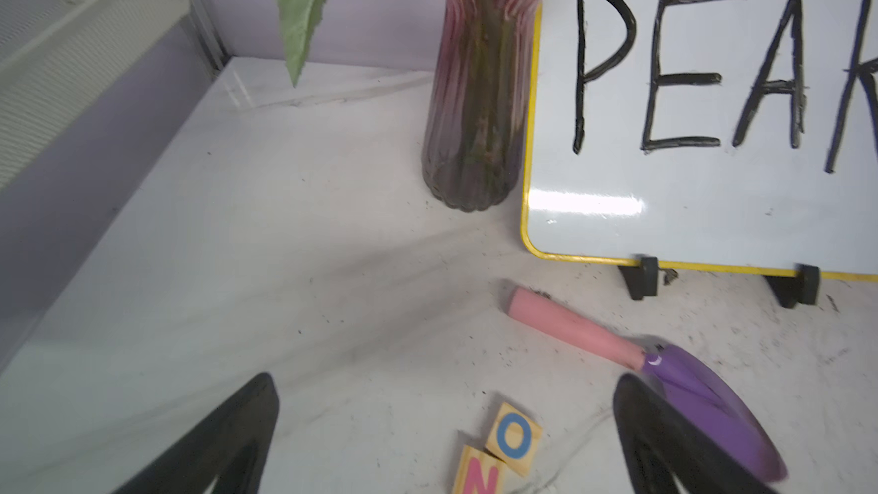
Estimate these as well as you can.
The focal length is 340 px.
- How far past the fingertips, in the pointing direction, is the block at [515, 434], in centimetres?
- It's 7.4 cm.
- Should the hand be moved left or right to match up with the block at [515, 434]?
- Confirmed: right.
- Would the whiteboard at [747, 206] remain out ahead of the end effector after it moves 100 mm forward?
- yes
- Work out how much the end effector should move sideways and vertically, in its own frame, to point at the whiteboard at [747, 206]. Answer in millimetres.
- Move the gripper 257 mm right and 44 mm down.
